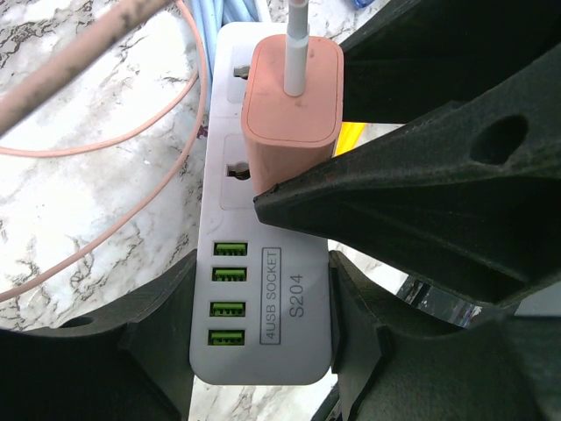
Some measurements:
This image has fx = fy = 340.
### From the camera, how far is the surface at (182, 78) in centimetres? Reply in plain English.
The distance between the lens and the surface at (182, 78) is 21.1 cm.

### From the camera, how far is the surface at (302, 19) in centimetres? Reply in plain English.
The distance between the lens and the surface at (302, 19) is 7.8 cm.

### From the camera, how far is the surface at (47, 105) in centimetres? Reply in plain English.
The distance between the lens and the surface at (47, 105) is 18.2 cm.

